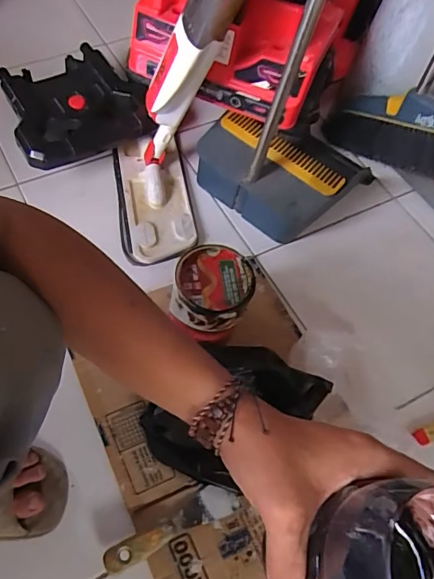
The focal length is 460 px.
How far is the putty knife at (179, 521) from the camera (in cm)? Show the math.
Edge pixels: (104, 570), (242, 497)
Physical size across the view ≈ 18.2 cm
Size in the image = √((242 − 104)² + (570 − 497)²) = 156 px
Distance from the camera = focal length × physical size ÷ size in the image = 460 × 18.2 ÷ 156 = 53.7 cm
